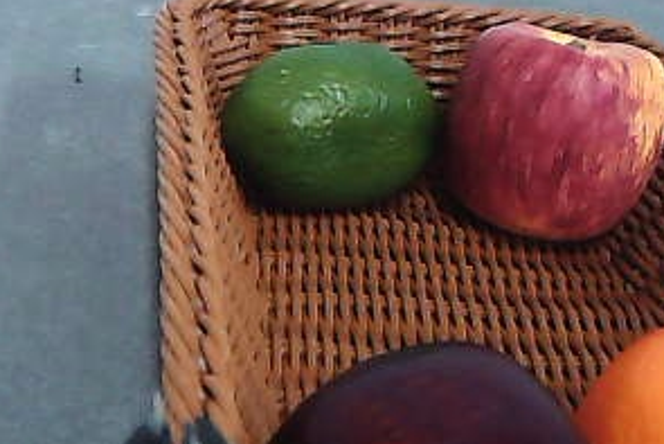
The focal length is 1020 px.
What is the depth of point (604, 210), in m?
0.338
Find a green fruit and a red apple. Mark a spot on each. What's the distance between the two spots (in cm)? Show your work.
Green fruit: pixel (327, 127), depth ≈ 33.7 cm
Red apple: pixel (557, 118), depth ≈ 32.7 cm
Offset across the image ≈ 7.2 cm
Depth offset = 33.7 - 32.7 = 1.0 cm
Total distance = √(offset across the image² + depth offset²) = √(7.2² + 1.0²) = 7.3 cm
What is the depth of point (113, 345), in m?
0.314
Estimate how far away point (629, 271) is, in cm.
35.2
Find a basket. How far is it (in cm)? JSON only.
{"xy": [277, 298], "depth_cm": 32.5}
